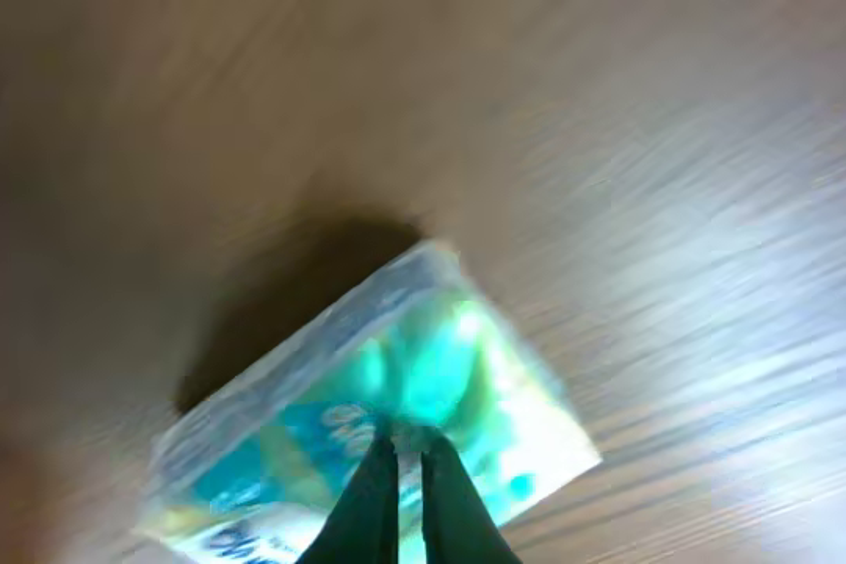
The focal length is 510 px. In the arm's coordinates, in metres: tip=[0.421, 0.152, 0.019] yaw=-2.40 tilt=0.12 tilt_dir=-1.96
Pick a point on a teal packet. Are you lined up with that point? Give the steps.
Teal packet: at (408, 362)
Where the gripper would land: (404, 463)
Gap right in the image ≈ 0.001 m
Gap up in the image ≈ 0.019 m
Image right, in the arm's axes = (cos(yaw), sin(yaw)) = (cos(-2.40), sin(-2.40)) = (-0.737, -0.675)
Image up, in the arm's axes = (-sin(yaw), cos(yaw)) = (0.675, -0.737)
Move = gap right × image right + gap up × image up = 0.001 × (-0.737, -0.675) + 0.019 × (0.675, -0.737) = (0.012, -0.015) m
New position = tip + move = (0.421, 0.152) + (0.012, -0.015) = (0.433, 0.137) m
Distance to move = √(0.012² + (-0.015)²) = 0.019 m
Lined up (within 0.02 m)? 0.019 < 0.02, so yes
